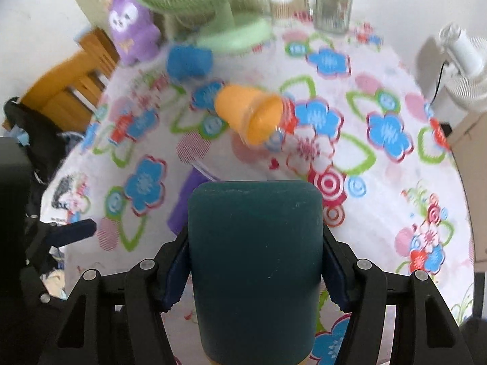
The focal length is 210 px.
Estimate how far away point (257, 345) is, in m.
0.075
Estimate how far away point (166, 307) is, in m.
0.061
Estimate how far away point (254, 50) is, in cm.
36.9
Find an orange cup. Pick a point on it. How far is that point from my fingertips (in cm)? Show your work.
Where the fingertips would meet: pixel (257, 227), depth ≈ 12.9 cm
Orange cup: pixel (252, 112), depth ≈ 22.5 cm
Ahead = object depth - fingertip depth = 22.5 - 12.9 = 9.6 cm
Right of the fingertips ≈ -0.4 cm
Down from the fingertips ≈ -10.1 cm
Straight-line distance = sqrt(ahead^2 + right^2 + down^2) = sqrt(9.6^2 + (-0.4)^2 + (-10.1)^2) = 13.9 cm
